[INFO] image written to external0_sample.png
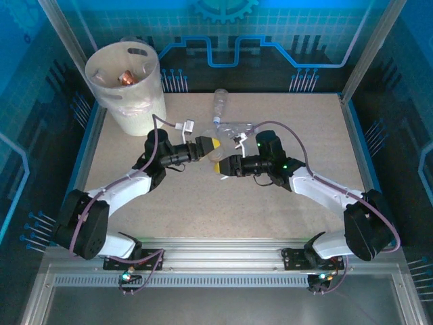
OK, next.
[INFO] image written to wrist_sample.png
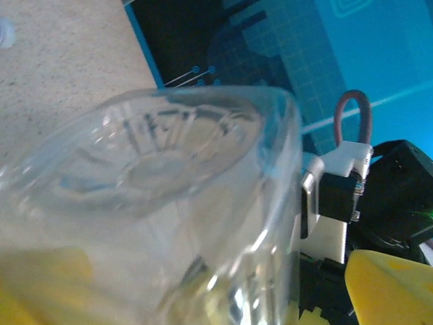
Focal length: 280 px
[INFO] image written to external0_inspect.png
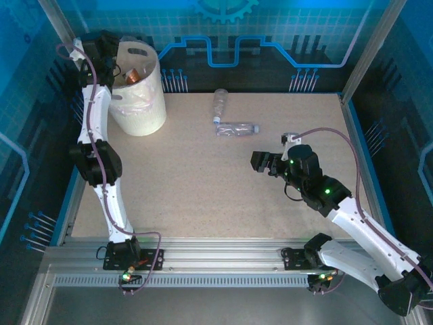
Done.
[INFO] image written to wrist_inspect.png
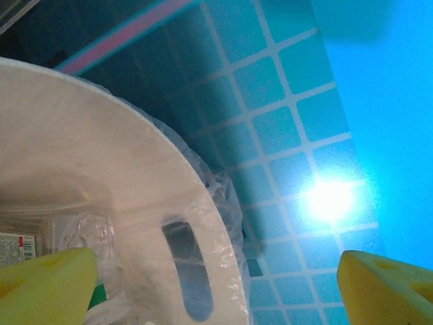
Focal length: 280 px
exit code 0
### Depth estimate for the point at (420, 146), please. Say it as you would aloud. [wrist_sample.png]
Six hundred thirty-seven millimetres.

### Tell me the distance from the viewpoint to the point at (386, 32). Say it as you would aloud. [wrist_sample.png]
Six hundred five millimetres.

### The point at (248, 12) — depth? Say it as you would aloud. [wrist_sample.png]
Six hundred sixty-five millimetres.

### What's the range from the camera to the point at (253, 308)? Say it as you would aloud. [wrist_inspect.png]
Two hundred eighty-eight millimetres.

